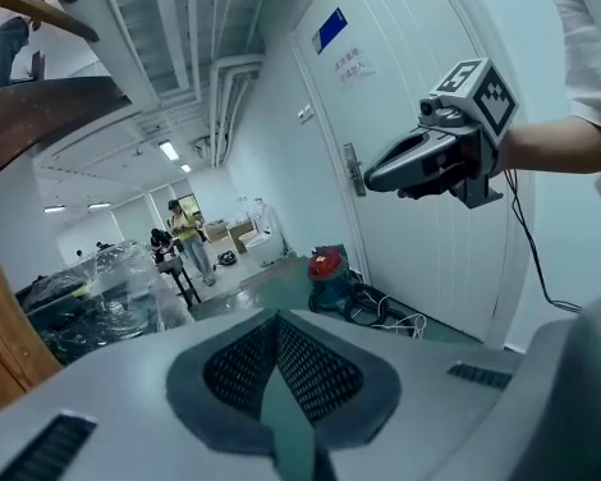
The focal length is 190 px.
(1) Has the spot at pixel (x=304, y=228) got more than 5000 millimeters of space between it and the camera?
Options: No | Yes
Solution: No
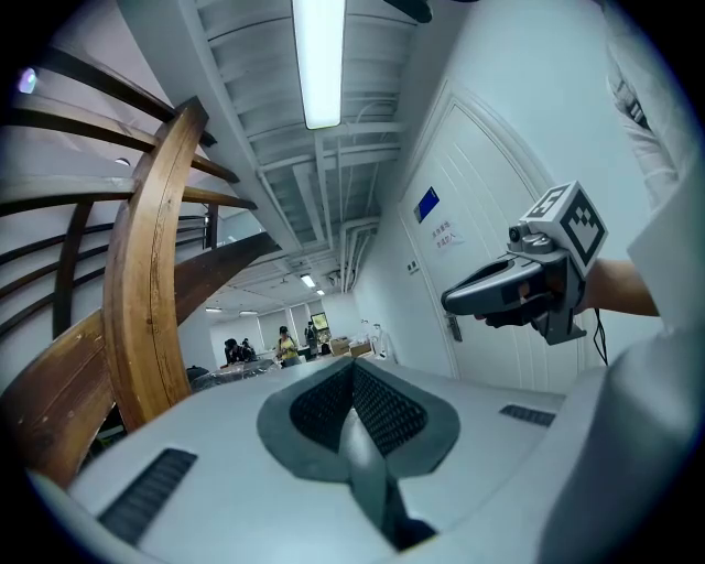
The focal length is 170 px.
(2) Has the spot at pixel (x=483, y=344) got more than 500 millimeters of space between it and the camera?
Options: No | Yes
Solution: Yes
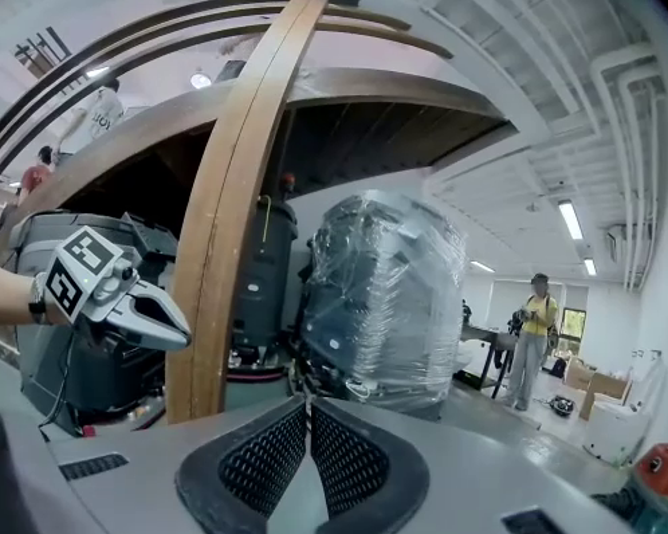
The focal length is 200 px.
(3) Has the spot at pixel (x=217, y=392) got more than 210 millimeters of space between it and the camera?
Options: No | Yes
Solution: Yes
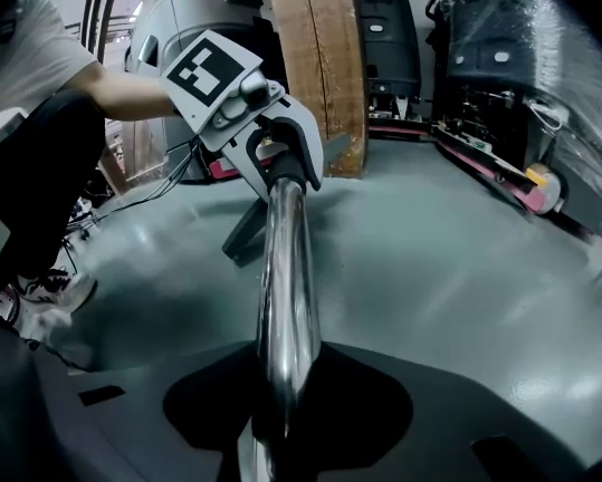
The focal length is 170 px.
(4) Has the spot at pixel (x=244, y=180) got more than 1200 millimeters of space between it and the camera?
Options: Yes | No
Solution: No
